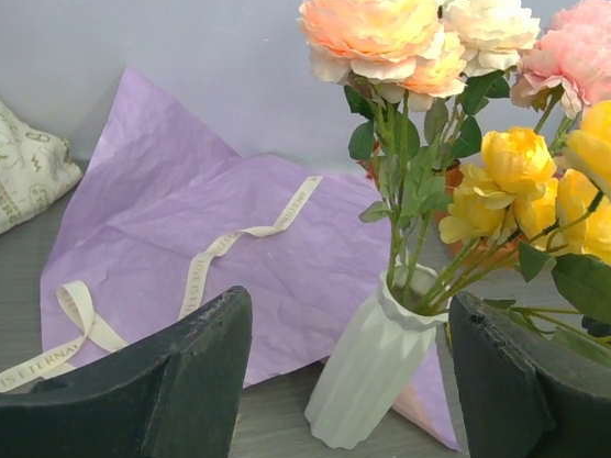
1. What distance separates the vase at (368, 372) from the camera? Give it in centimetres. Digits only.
43.6
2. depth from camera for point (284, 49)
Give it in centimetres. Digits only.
75.6
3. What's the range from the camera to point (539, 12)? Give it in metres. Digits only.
0.799
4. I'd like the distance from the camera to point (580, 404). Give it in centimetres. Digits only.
5.7
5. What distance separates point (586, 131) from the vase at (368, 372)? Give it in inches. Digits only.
11.8
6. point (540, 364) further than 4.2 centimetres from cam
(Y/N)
Y
